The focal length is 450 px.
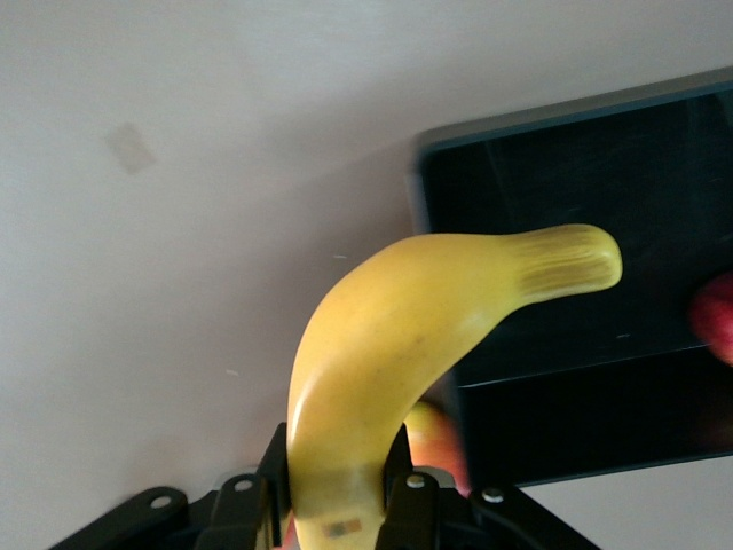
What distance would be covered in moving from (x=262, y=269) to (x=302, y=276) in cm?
3.1

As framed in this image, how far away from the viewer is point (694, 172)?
0.31m

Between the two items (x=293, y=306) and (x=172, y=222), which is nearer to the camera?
(x=172, y=222)

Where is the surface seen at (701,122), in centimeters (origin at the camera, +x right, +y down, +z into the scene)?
(22.1, -10.5, 29.4)

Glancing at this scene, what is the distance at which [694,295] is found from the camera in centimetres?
35.0

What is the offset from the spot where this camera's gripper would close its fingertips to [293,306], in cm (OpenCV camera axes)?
(-5.0, -4.1, 18.7)

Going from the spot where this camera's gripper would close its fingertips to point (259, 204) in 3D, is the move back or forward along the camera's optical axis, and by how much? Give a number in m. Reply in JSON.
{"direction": "forward", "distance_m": 0.151}

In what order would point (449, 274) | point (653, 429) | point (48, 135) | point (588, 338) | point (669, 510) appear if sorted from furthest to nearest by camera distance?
point (669, 510), point (588, 338), point (653, 429), point (48, 135), point (449, 274)

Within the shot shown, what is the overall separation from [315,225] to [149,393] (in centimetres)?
21.6

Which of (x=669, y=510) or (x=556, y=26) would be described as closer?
(x=556, y=26)

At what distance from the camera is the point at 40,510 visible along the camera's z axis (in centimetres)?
45.0

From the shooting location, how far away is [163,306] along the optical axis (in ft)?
1.15

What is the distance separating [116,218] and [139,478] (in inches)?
10.59

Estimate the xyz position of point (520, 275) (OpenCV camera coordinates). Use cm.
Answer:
(4.1, -0.1, 12.0)

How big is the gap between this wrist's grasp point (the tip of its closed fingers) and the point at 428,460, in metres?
0.22

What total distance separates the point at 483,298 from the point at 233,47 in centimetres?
24.3

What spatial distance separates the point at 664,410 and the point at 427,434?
179mm

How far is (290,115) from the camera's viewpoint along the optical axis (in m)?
0.29

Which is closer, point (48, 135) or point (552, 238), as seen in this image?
point (552, 238)

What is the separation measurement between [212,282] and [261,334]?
0.06 meters

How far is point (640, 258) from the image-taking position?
0.34 m

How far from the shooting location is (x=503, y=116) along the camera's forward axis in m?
0.29

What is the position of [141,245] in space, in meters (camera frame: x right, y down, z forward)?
(-0.169, -0.025, 0.327)

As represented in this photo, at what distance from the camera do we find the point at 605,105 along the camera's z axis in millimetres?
290

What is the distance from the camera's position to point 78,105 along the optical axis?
0.934 ft

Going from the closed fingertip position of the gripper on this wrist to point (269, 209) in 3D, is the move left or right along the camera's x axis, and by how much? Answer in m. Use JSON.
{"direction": "left", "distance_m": 0.061}

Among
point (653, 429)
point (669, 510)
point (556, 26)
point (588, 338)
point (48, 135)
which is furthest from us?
point (669, 510)
